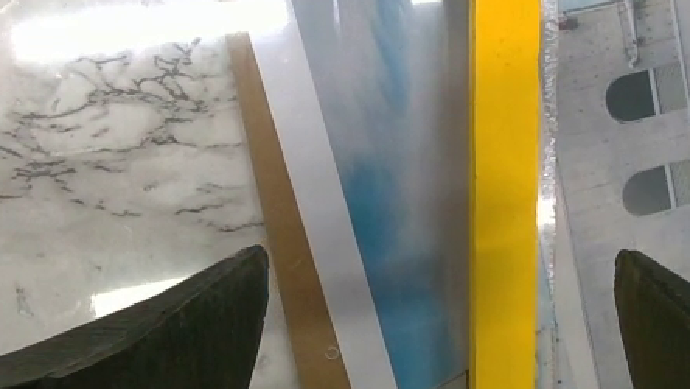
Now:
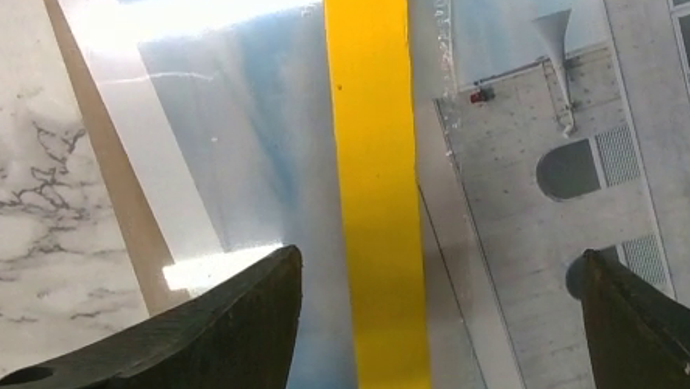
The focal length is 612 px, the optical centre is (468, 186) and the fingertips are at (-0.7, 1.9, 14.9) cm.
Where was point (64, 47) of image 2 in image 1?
out of view
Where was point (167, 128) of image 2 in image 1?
[294, 24]
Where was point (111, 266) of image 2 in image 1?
[223, 161]
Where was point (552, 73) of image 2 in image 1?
[624, 11]
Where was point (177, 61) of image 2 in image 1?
out of view
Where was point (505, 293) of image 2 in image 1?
[573, 203]
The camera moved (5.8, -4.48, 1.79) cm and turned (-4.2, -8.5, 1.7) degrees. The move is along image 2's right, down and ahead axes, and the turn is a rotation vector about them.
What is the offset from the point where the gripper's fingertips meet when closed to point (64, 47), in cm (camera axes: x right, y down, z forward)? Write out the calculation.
Same point in image 1: out of view, so can't triangulate
Estimated depth ≈ 16.7 cm
Right of the camera ≈ -11.2 cm
Down from the camera ≈ -3.8 cm
Offset = (right, down, depth) − fingertips = (-11.2, -3.8, 16.7) − (-0.7, 1.9, 14.9) = (-10.5, -5.7, 1.8) cm
Is that point where the fingertips would close? no
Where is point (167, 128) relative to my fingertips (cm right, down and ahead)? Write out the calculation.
Same point in image 1: (294, 24)
Lens distortion: small
Without the rotation = (294, 24) rotated by (4.2, 8.5, -1.7) degrees = (381, -15)
Parallax in x = 381 − 167 = 214 px
Pixels from centre = 381 − 468 = -87 px
Depth = (focal length × move right − pixels from centre × move ahead) / parallax = (612 × 5.8 − (-87) × 1.79) / 214 = (3549.6 − (-155.73)) / 214 = 3705.33 / 214 = 17.3 cm
Right of the camera = (x − centre x) × depth / focal length = (167 − 468) × 17.3 / 612 = -8.5 cm
Down from the camera = (y − centre y) × depth / focal length = (128 − 186) × 17.3 / 612 = -1.6 cm
Offset = (right, down, depth) − fingertips = (-8.5, -1.6, 17.3) − (-0.7, 1.9, 14.9) = (-7.8, -3.5, 2.4) cm
Is that point where the fingertips would close? no
